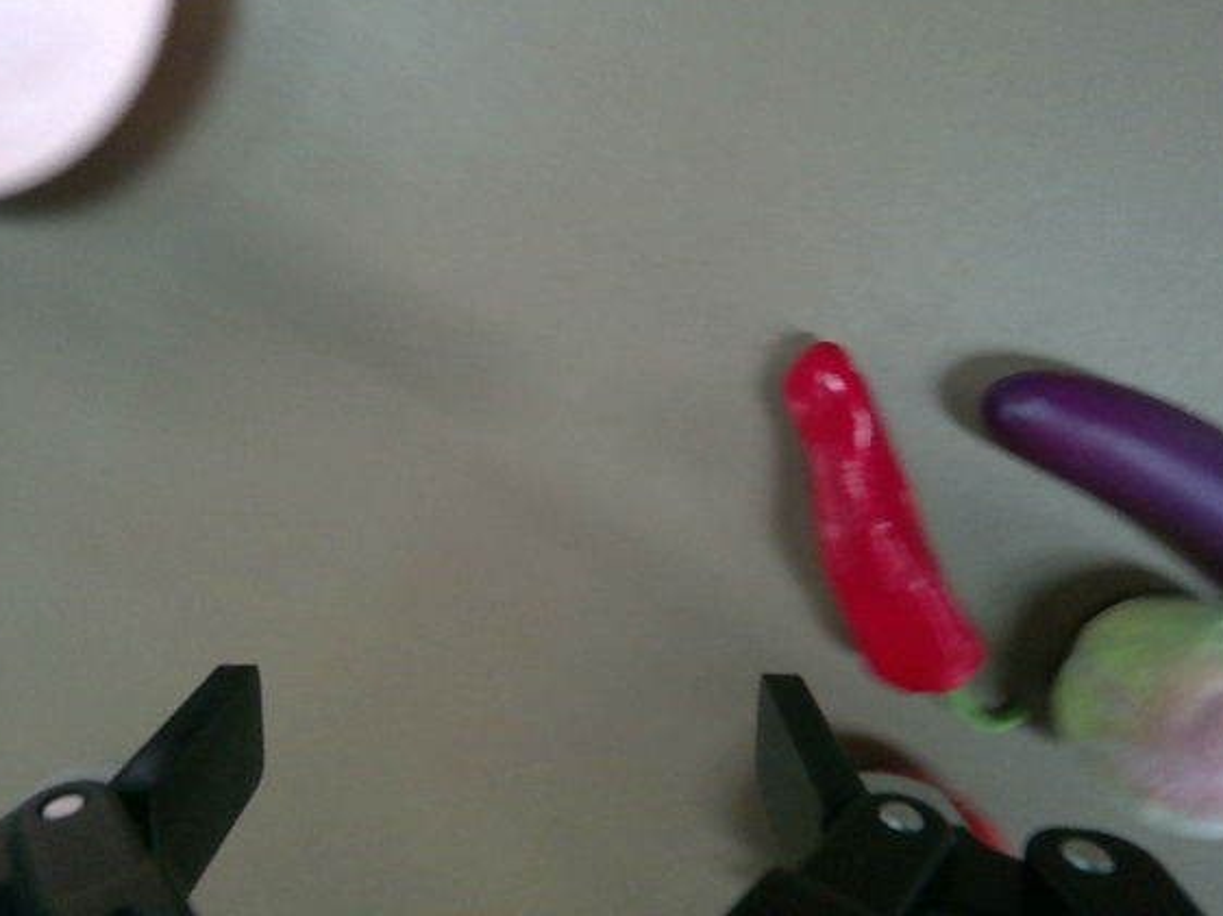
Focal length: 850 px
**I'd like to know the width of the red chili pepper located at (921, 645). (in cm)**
3.6 cm

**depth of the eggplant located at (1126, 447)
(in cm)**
28.0 cm

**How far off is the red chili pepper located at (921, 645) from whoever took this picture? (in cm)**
29.5 cm

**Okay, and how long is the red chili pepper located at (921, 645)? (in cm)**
12.9 cm

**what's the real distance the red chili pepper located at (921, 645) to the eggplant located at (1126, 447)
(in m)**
0.095 m

